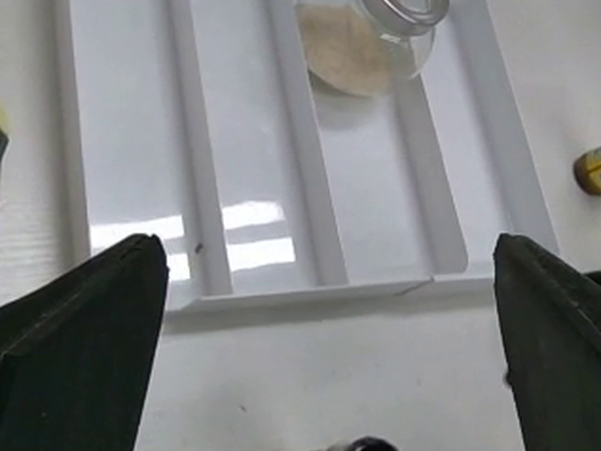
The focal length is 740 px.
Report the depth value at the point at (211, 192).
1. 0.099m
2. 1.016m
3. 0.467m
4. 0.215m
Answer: 3
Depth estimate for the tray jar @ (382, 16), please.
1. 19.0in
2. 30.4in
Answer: 1
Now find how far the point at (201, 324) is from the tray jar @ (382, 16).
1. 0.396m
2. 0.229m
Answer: 2
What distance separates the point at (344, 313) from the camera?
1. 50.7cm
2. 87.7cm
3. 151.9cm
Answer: 1
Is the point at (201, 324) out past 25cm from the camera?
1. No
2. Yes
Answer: 2
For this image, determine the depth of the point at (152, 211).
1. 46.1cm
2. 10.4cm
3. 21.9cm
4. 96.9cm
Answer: 1
